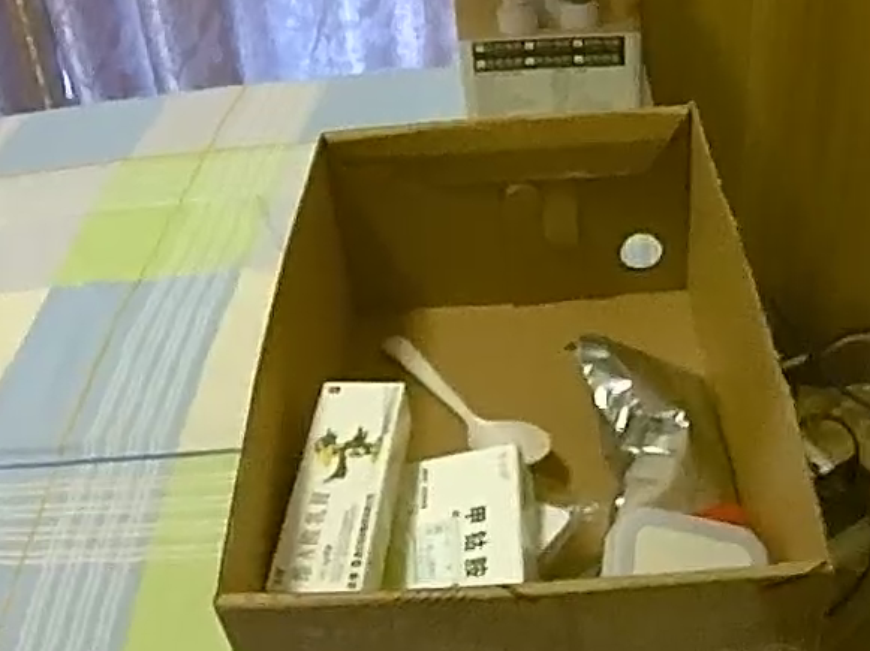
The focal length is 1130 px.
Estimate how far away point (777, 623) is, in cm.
38.6
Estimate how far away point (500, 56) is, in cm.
77.1
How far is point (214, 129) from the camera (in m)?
0.883
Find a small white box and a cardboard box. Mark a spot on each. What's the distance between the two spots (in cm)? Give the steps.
Small white box: pixel (334, 535), depth ≈ 44.9 cm
Cardboard box: pixel (475, 243), depth ≈ 65.6 cm
Difference in the image plane ≈ 16.3 cm
Depth difference = 65.6 - 44.9 = 20.7 cm
Straight-line distance = sqrt(difference in the image plane^2 + depth difference^2) = sqrt(16.3^2 + 20.7^2) = 26.3 cm
